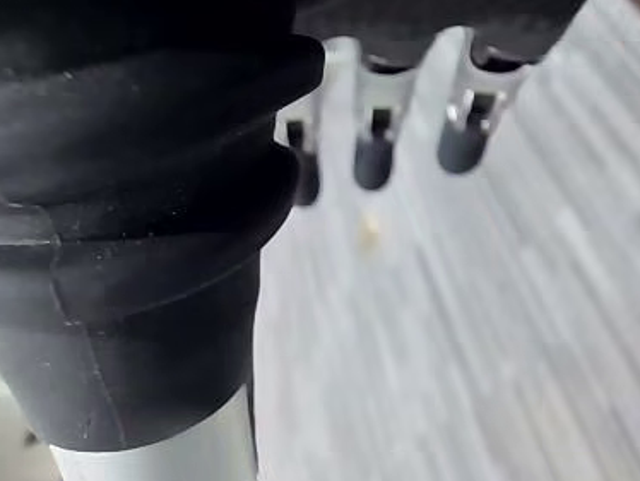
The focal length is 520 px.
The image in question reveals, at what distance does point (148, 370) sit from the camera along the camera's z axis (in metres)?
0.06

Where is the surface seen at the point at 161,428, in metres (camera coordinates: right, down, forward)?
(-0.021, 0.025, 0.069)

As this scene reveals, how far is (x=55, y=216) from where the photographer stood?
52 mm

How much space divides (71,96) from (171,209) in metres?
0.02

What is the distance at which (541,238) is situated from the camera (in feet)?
2.74

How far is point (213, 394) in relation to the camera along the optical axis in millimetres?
71

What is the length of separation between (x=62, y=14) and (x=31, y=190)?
0.02m

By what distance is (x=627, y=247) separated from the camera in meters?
0.72

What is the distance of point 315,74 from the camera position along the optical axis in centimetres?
6.4

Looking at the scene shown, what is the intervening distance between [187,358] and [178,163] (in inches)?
1.02

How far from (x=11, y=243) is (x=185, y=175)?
0.065ft

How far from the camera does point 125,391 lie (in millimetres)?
64

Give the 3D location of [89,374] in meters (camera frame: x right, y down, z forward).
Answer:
(-0.028, 0.016, 0.062)

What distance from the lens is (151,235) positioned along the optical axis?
0.183 ft

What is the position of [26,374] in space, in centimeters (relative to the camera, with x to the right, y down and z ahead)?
(-3.6, 1.6, 6.2)

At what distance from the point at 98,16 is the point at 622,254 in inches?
31.86

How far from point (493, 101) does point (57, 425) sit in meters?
0.14

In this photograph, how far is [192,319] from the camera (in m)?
0.06
